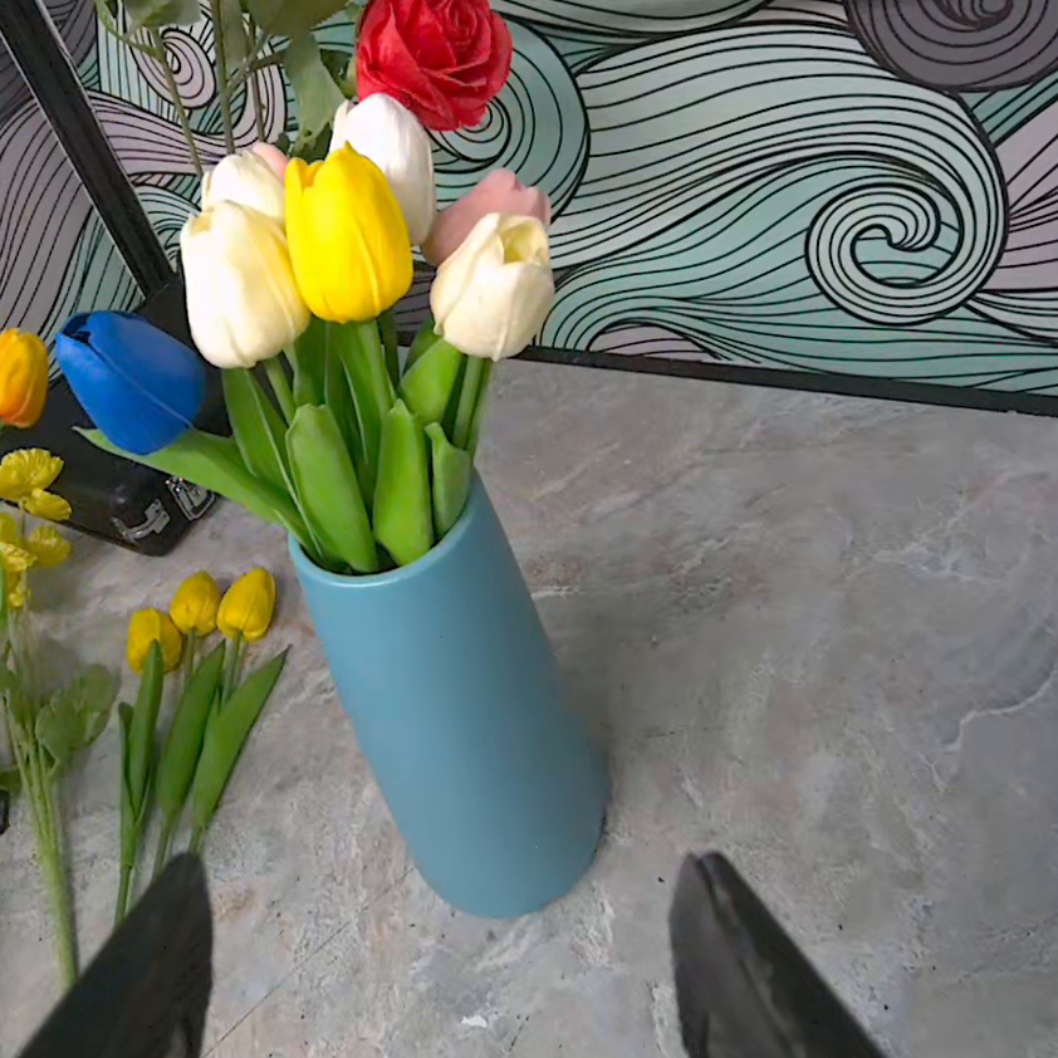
- Dragging the yellow bloom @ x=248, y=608 to the left in the image: toward the centre or away from the centre?
- away from the centre
- Which edge of the image, left or right, should be trimmed inward to remove the yellow bloom while keeping the white tulip @ x=490, y=294?
- left
- If the image is split into two equal columns numbered 0 and 1 from the right, which holds the yellow tulip @ x=348, y=243, column 1 or column 0?
- column 1
- If two balls were rolled at equal speed straight from the camera, one to the yellow bloom and one to the blue vase, which object would be hit later, the blue vase or the yellow bloom?
- the yellow bloom
